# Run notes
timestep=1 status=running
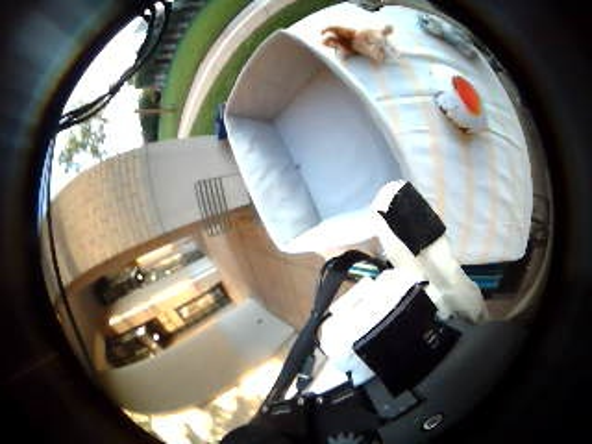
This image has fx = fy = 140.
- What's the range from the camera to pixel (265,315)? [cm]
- 320.3 centimeters
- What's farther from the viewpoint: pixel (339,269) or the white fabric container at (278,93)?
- the white fabric container at (278,93)
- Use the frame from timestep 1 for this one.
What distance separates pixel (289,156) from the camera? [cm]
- 34.3 centimeters
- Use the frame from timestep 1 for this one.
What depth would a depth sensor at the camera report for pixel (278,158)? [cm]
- 31.6 centimeters
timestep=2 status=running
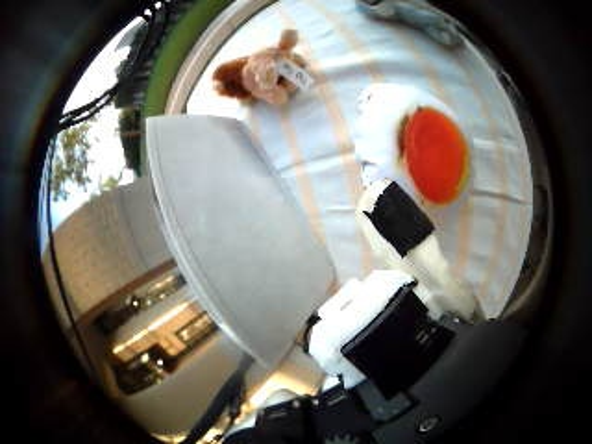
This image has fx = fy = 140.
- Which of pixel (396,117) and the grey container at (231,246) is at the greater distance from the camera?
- the grey container at (231,246)
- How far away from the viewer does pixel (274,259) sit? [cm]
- 14.4 centimeters
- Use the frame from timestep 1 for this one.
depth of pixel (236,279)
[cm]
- 416.9 centimeters
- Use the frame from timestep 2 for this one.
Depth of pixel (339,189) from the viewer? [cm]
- 16.2 centimeters
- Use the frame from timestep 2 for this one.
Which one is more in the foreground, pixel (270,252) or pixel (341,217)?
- pixel (270,252)
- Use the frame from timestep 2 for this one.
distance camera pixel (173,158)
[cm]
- 10.5 centimeters
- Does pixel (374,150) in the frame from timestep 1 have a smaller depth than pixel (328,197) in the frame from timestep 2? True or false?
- false
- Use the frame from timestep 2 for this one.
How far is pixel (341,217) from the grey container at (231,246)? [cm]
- 13.0 centimeters
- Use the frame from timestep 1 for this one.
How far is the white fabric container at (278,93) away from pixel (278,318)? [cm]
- 398.1 centimeters
